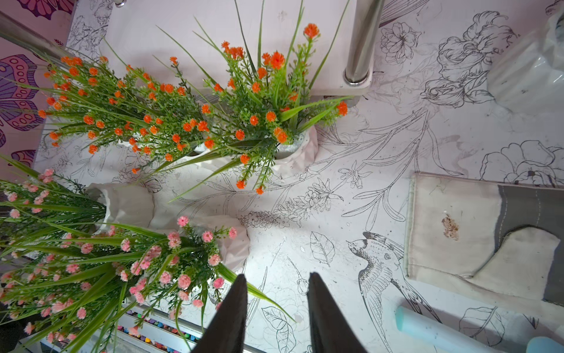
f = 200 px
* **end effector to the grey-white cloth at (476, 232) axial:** 0.13 meters
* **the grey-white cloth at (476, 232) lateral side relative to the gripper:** right
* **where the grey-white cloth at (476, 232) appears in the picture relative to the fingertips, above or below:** above
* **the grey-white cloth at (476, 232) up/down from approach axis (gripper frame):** down: 0.08 meters
